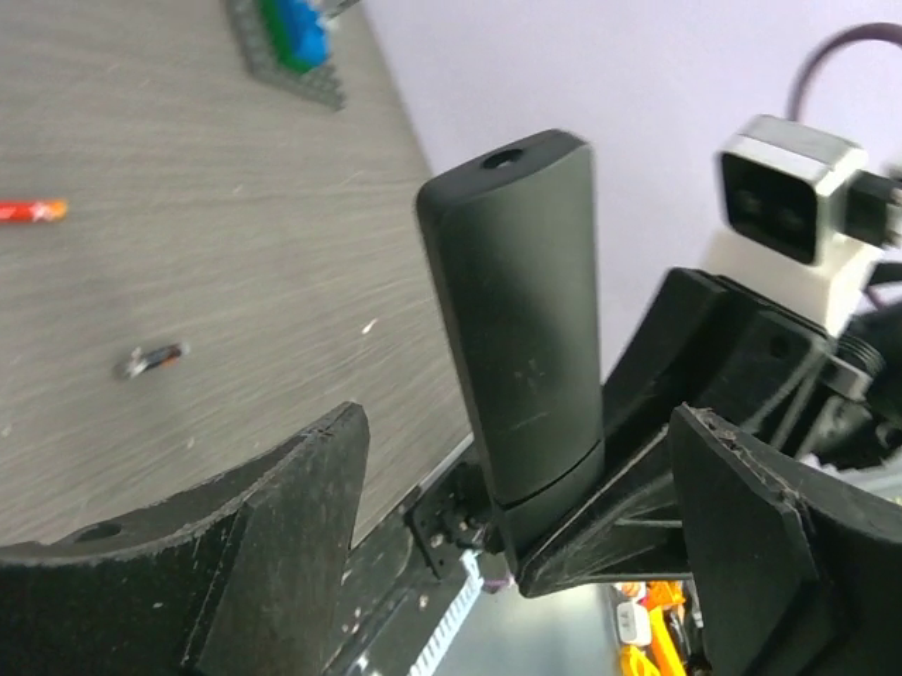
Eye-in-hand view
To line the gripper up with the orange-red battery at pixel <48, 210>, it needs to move 262 millimetres left.
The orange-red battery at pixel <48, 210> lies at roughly 326 millimetres from the camera.
